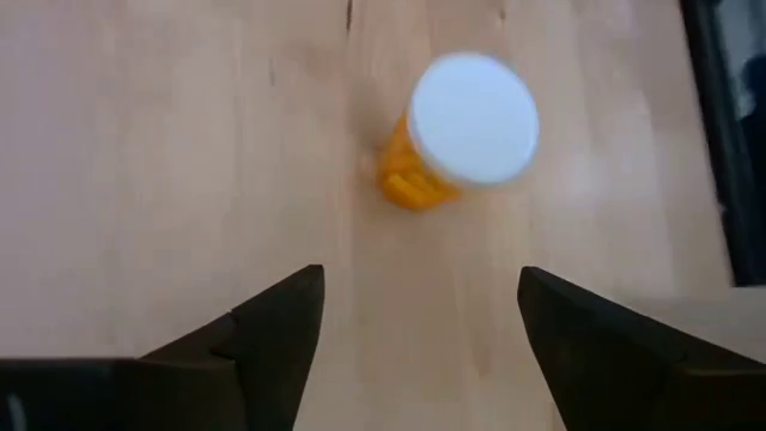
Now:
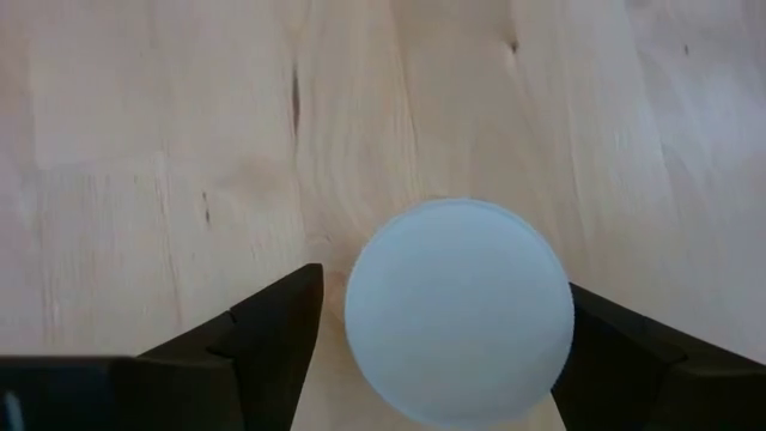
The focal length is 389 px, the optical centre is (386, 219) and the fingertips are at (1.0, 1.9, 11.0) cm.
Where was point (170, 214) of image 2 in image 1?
[242, 70]
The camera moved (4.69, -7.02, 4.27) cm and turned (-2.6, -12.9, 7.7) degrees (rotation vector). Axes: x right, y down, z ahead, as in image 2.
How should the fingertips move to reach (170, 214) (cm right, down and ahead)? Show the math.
Match in image 1: (242, 70)
Lens distortion: small
Without the rotation = (242, 70) rotated by (2.6, 12.9, -7.7) degrees = (315, 73)
Disparity in x = 315 - 170 = 145 px
Pixels from centre = 315 - 386 = -71 px
Depth = (focal length * move right - pixels from centre * move ahead) / disparity = (389 * 4.69 - (-71) * 4.27) / 145 = (1824.41 - (-303.17)) / 145 = 2127.58 / 145 = 14.7 cm
Right of the camera = (x - centre x) * depth / focal length = (170 - 386) * 14.7 / 389 = -8.2 cm
Down from the camera = (y - centre y) * depth / focal length = (214 - 219) * 14.7 / 389 = -0.2 cm
Offset = (right, down, depth) - fingertips = (-8.2, -0.2, 14.7) - (1.0, 1.9, 11.0) = (-9.2, -2.1, 3.7) cm
Would closing now pinch that exact spot? no
